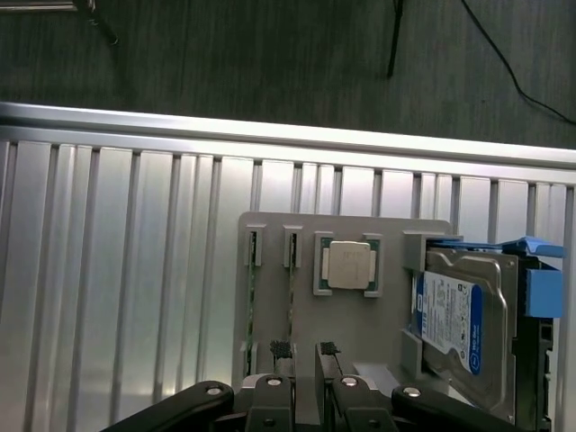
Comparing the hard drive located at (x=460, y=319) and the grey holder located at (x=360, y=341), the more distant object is the grey holder.
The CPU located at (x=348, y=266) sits 33 cm from the camera.
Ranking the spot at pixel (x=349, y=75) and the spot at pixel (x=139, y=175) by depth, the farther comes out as the spot at pixel (x=349, y=75).
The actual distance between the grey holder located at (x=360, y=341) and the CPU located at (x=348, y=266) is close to 8 cm.
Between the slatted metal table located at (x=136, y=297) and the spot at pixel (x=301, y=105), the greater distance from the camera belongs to the spot at pixel (x=301, y=105).
